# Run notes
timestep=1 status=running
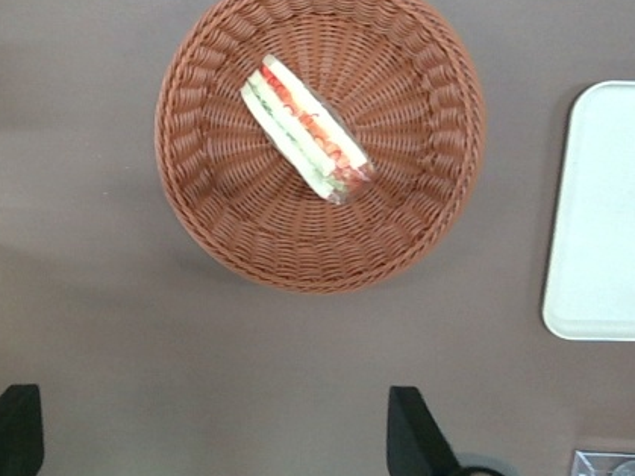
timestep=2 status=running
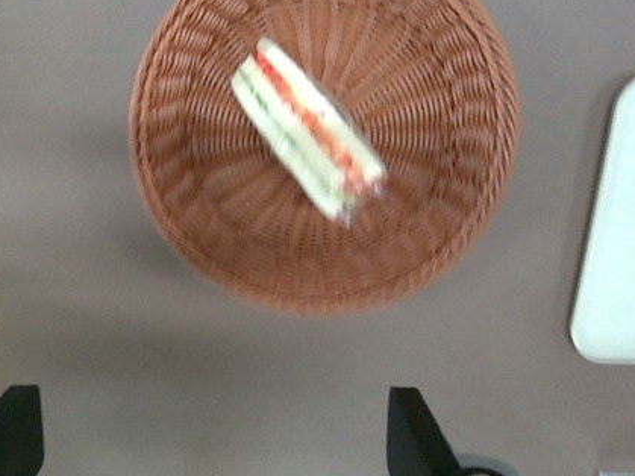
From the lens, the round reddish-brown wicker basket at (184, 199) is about 47.9 cm away.
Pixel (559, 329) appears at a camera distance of 57.9 cm.
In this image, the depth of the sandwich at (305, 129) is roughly 40.3 cm.
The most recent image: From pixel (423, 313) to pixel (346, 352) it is 8.2 cm.
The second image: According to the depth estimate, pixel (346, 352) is 57.5 cm from the camera.
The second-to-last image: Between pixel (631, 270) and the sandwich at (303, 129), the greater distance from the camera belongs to pixel (631, 270).
